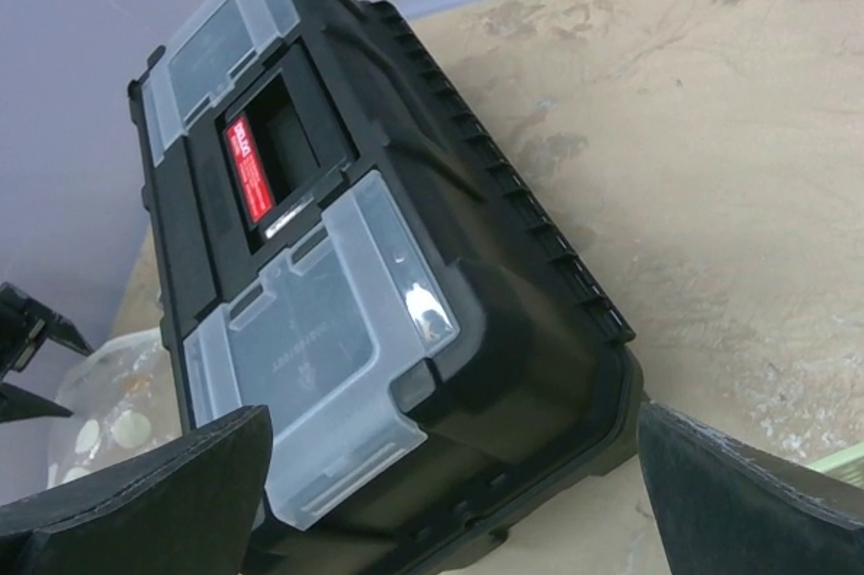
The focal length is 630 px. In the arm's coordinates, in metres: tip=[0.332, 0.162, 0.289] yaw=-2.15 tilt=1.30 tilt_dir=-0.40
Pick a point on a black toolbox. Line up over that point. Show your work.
Black toolbox: at (369, 267)
Spot straight below the gripper: (719, 525)
Offset right in the image ≈ -0.081 m
Offset up in the image ≈ 0.091 m
Image right, in the arm's axes = (cos(yaw), sin(yaw)) = (cos(-2.15), sin(-2.15)) = (-0.547, -0.837)
Image up, in the arm's axes = (-sin(yaw), cos(yaw)) = (0.837, -0.547)
Move = offset right * image right + offset up * image up = -0.081 * (-0.547, -0.837) + 0.091 * (0.837, -0.547) = (0.120, 0.018) m
Goal = tip + move = (0.332, 0.162) + (0.120, 0.018) = (0.452, 0.180) m
Distance to move = sqrt(0.120^2 + 0.018^2) = 0.121 m
Lined up already (within 0.02 m)? 0.121 >= 0.02, so no
